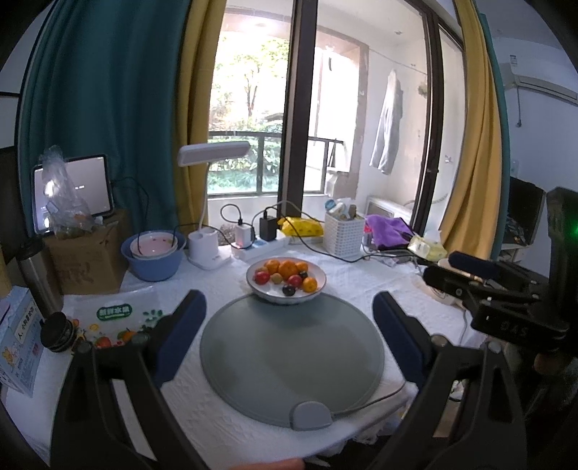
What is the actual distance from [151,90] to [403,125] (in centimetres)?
169.1

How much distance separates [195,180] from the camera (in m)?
0.52

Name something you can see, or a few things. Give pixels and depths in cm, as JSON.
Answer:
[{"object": "round grey mat", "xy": [289, 354], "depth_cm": 31.8}, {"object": "blue bowl", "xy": [152, 262], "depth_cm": 39.8}, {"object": "white desk lamp", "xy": [208, 250], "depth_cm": 55.7}, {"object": "white plate", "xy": [318, 289], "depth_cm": 45.4}, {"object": "printed fruit bag", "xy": [116, 318], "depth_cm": 31.1}]

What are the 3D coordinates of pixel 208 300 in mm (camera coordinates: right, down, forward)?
(-162, 139, 424)

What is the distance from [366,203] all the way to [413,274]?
6.765 feet

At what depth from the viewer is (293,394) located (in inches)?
9.79

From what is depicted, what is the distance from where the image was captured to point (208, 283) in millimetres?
477

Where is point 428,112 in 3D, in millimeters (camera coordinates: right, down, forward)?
(778, -663, 893)

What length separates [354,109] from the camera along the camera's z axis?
195.9 cm

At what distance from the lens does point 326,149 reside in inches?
90.33

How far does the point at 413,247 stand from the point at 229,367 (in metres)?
0.61

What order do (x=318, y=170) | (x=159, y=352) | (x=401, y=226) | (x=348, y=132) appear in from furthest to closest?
(x=318, y=170) → (x=348, y=132) → (x=401, y=226) → (x=159, y=352)

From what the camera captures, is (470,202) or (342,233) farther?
(470,202)

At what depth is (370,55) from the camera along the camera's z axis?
4.481 feet

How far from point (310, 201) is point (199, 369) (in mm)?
2195

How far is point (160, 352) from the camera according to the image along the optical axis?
63 mm

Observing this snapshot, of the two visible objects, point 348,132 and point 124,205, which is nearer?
point 124,205

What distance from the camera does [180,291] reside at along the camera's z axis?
1.430 feet
